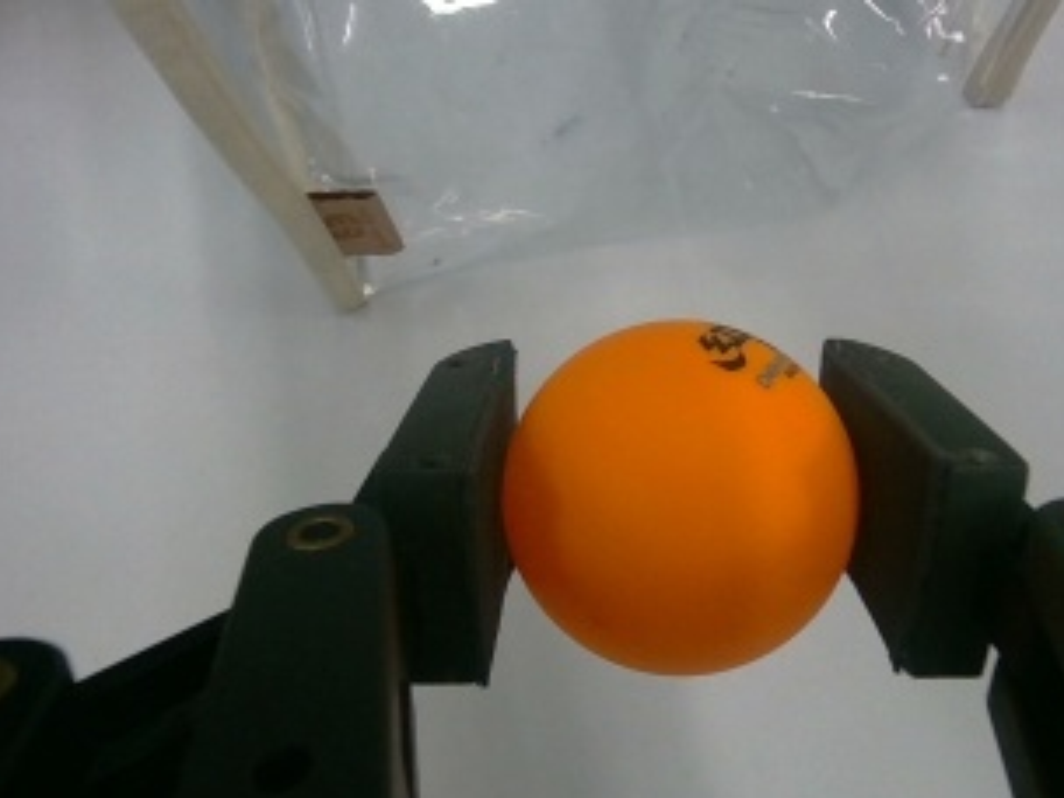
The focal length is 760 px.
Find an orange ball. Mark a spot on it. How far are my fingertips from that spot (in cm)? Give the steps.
Where the fingertips would meet: pixel (674, 464), depth ≈ 11.2 cm
Orange ball: pixel (680, 481), depth ≈ 8.2 cm
Forward = object depth − fingertip depth = 8.2 − 11.2 = -3.0 cm
Right of the fingertips ≈ -0.2 cm
Down from the fingertips ≈ 0.0 cm
Straight-line distance = √(forward² + right² + down²) = √((-3.0)² + (-0.2)² + 0.0²) = 3.0 cm
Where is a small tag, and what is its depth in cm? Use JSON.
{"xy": [355, 215], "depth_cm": 20.1}
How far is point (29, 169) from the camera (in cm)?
26.5
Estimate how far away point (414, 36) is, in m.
0.272
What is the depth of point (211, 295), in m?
0.251
